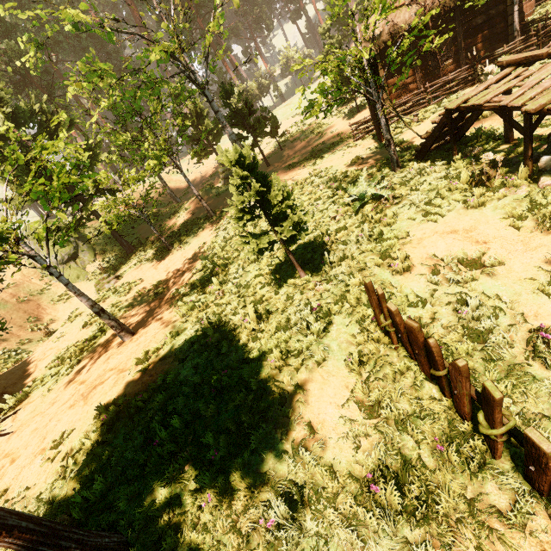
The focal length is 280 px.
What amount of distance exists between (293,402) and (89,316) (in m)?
12.4

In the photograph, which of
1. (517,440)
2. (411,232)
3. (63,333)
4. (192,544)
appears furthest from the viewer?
(63,333)

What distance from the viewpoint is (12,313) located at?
1661 cm

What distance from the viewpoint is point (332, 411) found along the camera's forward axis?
4301mm

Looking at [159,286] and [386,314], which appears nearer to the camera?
[386,314]

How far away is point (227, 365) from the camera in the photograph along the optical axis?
5676 mm

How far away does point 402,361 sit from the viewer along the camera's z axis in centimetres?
438

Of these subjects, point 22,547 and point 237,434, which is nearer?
point 22,547

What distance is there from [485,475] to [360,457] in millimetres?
1386

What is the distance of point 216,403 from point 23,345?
1591 cm

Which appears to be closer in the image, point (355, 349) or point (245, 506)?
point (245, 506)

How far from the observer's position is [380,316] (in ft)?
14.6

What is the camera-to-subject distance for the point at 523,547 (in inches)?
105

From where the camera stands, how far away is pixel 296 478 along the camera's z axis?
370 centimetres

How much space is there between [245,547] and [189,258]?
1265 cm

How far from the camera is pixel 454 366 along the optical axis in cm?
294

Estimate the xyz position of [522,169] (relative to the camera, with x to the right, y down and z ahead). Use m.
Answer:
(5.04, -2.17, 5.63)

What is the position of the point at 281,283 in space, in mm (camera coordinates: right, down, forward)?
(151, 221, 7441)

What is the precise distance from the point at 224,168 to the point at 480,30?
1809cm

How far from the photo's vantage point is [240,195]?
6266mm

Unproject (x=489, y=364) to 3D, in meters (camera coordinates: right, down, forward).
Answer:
(3.09, 1.28, 3.97)

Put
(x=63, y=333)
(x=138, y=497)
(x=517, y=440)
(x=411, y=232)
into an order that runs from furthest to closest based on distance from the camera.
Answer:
(x=63, y=333)
(x=411, y=232)
(x=138, y=497)
(x=517, y=440)

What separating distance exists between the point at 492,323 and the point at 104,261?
24468 millimetres
